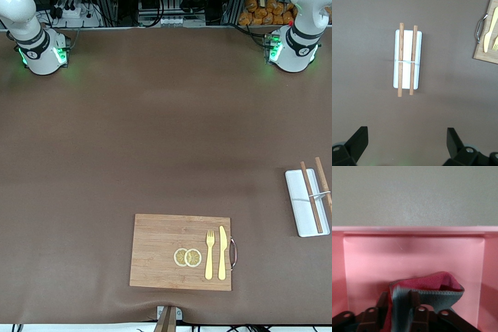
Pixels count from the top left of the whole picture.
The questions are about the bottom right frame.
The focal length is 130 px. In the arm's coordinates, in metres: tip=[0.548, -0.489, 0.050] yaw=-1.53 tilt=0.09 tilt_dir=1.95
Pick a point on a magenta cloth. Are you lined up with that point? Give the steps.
Magenta cloth: pixel (436, 285)
Going straight down, the gripper lands at: (400, 298)
Offset right in the picture ~ 0.047 m
Offset up in the picture ~ 0.006 m
Picture right, in the arm's axes = (cos(yaw), sin(yaw)) = (cos(-1.53), sin(-1.53)) = (0.041, -0.999)
Picture up, in the arm's axes = (-sin(yaw), cos(yaw)) = (0.999, 0.041)
Move = offset right * picture right + offset up * picture up = 0.047 * (0.041, -0.999) + 0.006 * (0.999, 0.041) = (0.008, -0.047) m
Goal = tip + move = (0.548, -0.489) + (0.008, -0.047) = (0.556, -0.536) m
Length of the move = sqrt(0.008**2 + (-0.047)**2) = 0.048 m
Lined up (within 0.02 m)? 0.048 >= 0.02, so no
